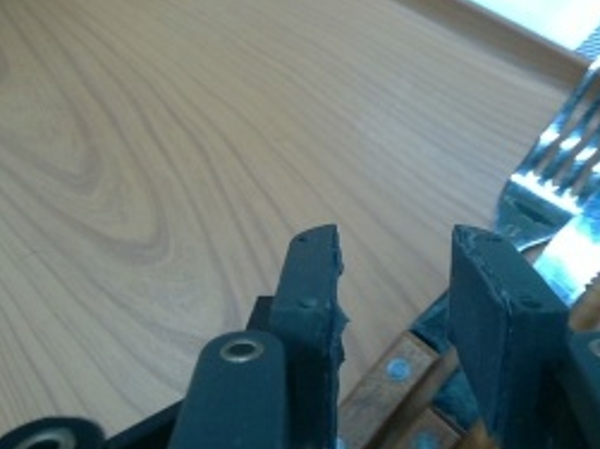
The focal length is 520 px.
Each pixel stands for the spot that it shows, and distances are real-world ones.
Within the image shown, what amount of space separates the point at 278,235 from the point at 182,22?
12.1 cm

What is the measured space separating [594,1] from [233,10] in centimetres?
14.8

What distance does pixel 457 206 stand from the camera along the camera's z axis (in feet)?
0.542

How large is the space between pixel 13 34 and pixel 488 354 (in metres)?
0.285

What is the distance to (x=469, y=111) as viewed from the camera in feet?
0.586

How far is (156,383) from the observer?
17.2 centimetres

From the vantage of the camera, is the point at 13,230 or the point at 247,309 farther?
the point at 13,230

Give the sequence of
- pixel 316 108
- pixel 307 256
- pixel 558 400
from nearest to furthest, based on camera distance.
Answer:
pixel 558 400, pixel 307 256, pixel 316 108

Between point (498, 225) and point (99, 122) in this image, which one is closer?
point (498, 225)

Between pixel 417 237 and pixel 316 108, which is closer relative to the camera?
pixel 417 237

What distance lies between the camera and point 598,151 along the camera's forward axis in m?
0.155

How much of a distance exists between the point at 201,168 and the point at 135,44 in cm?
8.2

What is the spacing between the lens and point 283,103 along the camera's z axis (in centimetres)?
20.4

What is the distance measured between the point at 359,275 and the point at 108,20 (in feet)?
0.597

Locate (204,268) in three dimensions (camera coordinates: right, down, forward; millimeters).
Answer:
(-32, 15, 183)

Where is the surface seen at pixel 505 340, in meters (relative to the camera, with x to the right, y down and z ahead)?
(0.028, 0.016, 0.069)

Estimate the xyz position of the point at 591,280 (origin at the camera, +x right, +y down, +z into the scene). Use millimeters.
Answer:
(84, 16, 142)

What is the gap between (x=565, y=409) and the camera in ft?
0.215

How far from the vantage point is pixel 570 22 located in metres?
0.186

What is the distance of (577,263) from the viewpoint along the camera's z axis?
0.468 ft

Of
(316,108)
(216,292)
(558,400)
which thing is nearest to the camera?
(558,400)

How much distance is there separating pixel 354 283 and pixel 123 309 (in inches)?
3.25

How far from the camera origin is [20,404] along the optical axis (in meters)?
0.184
